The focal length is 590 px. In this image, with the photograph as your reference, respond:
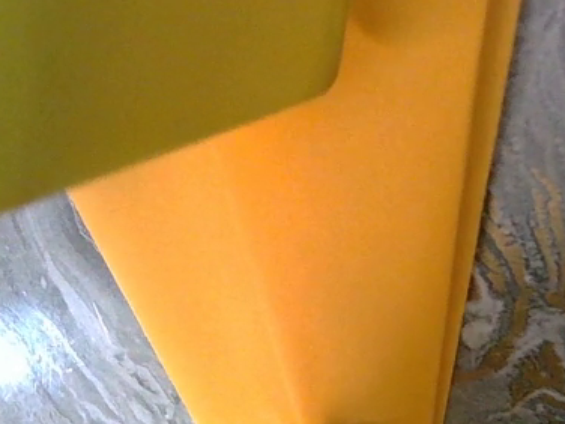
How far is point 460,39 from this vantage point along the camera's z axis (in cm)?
6.5

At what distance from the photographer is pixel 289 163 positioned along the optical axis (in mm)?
83

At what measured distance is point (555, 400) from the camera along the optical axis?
0.224 ft

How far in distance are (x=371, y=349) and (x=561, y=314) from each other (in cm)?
2.7

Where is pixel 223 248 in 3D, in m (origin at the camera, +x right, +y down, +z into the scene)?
(-0.009, 0.006, 0.096)

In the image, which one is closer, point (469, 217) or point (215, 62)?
point (215, 62)

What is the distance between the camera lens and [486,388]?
7.4cm

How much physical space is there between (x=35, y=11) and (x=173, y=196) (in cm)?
6.8

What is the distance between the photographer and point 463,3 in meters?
0.064

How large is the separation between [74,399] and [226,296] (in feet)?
0.219

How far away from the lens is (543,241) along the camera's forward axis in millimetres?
65

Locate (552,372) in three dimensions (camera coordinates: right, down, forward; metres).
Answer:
(0.033, 0.019, 0.068)

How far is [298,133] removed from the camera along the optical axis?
0.081m

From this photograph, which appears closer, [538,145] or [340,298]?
[538,145]

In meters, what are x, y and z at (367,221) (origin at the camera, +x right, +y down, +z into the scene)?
(0.011, 0.001, 0.078)

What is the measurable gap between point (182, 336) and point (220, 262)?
20mm

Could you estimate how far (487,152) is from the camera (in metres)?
0.067

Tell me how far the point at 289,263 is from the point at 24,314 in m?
0.089

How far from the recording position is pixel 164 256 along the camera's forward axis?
0.349 feet
